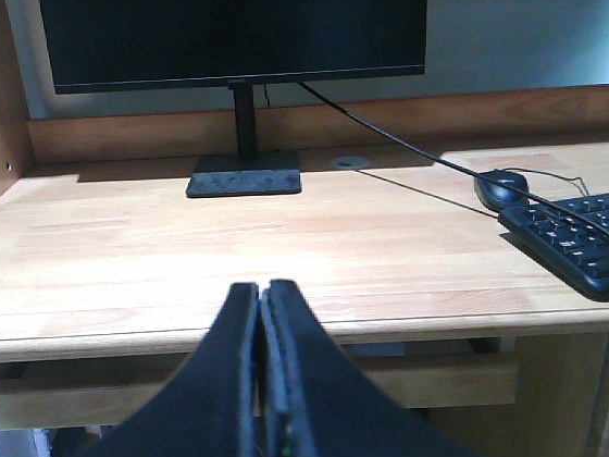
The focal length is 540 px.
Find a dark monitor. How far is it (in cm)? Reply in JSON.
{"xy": [228, 9], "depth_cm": 76.5}
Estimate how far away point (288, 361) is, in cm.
8.2
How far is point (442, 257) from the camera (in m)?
0.599
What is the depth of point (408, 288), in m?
0.546
